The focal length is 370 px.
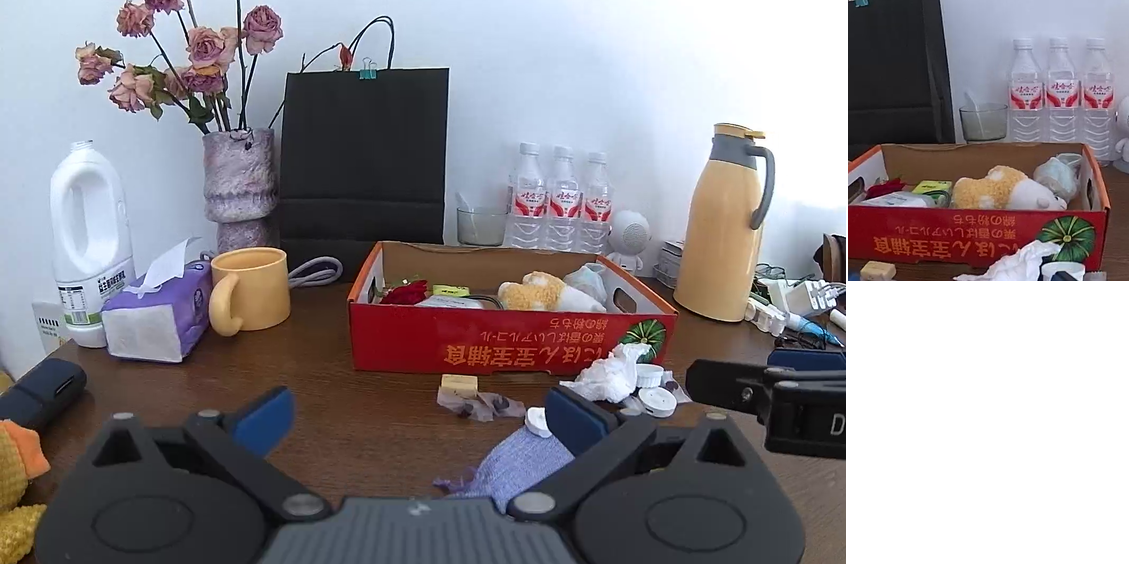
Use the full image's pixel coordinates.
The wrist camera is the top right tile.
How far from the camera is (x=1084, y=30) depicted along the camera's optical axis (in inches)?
24.93

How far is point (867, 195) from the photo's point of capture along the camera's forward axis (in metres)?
0.49

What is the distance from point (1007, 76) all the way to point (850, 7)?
0.31 meters

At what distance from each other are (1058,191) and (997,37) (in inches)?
13.19

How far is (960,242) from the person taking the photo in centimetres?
35.3

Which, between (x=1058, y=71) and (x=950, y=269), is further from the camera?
(x=1058, y=71)

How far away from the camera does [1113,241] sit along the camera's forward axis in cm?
39.9

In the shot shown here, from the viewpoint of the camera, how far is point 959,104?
706 millimetres

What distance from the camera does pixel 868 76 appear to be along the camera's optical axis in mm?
602

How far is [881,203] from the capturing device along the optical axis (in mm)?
400

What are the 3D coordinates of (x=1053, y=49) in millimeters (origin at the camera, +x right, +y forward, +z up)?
(114, 622, 160)

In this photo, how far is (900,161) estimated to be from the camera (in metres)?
0.59

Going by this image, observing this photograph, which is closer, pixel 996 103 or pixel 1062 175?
pixel 1062 175

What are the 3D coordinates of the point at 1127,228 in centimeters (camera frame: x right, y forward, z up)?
(17.5, 42.7, -10.5)

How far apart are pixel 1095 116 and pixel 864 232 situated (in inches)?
16.87

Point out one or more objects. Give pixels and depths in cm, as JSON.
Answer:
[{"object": "plush toy", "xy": [1004, 187], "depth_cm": 44.7}, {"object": "small yellow block", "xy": [878, 268], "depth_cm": 34.7}, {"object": "crumpled white tissue", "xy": [1014, 270], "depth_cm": 30.2}, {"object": "red cardboard box", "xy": [954, 243], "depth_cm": 35.5}]

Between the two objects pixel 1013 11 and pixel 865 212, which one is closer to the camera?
pixel 865 212

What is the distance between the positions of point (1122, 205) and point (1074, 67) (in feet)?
0.85
